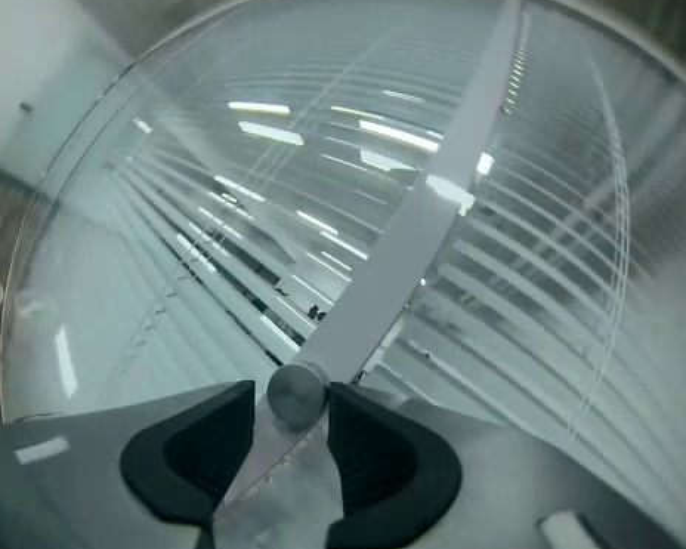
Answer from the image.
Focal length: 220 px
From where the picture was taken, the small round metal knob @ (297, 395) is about 9.7 cm away.
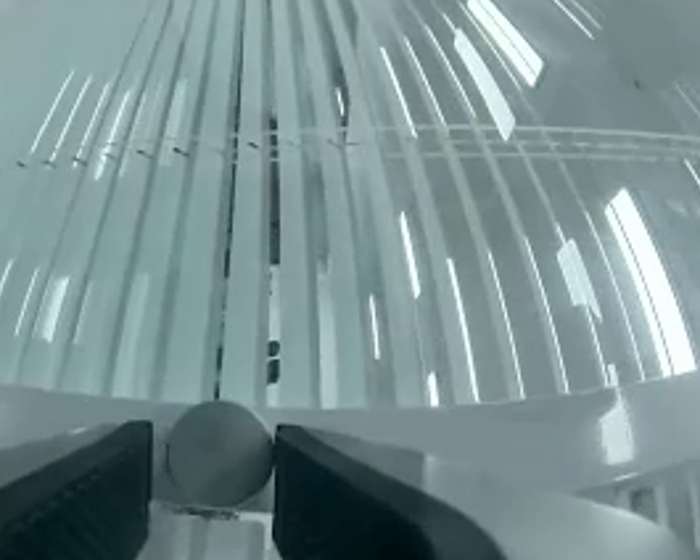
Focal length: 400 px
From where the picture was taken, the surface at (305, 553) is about 8.4 cm away.
